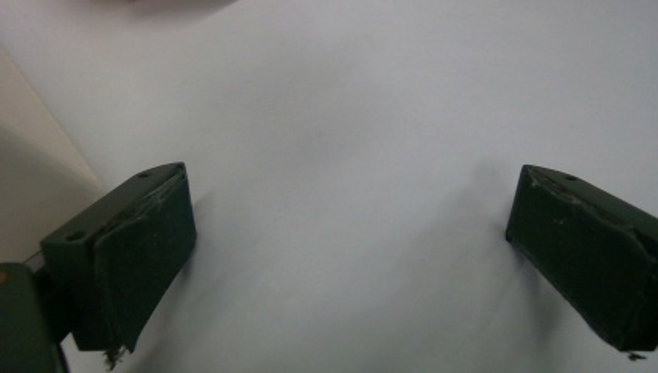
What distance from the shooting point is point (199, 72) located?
12.1 centimetres

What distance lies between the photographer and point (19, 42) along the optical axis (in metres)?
0.124

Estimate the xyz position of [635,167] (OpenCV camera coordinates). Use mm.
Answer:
(101, -6, 110)

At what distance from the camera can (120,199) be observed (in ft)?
0.217

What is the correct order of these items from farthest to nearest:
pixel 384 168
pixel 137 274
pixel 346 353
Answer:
pixel 384 168 > pixel 346 353 > pixel 137 274

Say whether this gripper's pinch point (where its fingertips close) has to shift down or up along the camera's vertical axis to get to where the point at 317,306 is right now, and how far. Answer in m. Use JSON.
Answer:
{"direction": "down", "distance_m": 0.030}

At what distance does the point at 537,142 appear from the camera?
113 millimetres

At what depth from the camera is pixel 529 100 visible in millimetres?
119

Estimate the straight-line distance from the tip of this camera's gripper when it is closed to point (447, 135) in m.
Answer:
0.035

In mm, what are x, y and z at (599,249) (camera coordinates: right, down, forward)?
(50, 12, 62)

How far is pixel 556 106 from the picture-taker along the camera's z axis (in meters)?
0.118

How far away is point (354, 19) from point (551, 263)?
0.358ft

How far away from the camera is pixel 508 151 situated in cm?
11.1

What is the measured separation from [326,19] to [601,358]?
0.137 meters

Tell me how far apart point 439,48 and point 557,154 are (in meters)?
0.056

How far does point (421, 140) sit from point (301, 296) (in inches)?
2.45

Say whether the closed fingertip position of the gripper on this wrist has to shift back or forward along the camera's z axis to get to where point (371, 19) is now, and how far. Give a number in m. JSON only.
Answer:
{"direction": "forward", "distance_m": 0.021}

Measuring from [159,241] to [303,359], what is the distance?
0.150 feet

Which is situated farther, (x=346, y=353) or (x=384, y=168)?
(x=384, y=168)

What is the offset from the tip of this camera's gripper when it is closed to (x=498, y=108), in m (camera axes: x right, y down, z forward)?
(0.050, -0.030, 0.006)

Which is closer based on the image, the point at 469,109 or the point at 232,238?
the point at 232,238

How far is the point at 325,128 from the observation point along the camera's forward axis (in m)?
0.113

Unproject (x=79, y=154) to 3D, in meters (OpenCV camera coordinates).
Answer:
(-0.077, -0.010, 0.103)

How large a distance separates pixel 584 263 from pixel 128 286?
0.285 ft

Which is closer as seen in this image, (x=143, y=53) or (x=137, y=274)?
(x=137, y=274)

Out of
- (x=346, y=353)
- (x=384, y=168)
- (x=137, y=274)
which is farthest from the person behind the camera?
(x=384, y=168)

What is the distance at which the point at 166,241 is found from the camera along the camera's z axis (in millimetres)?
73
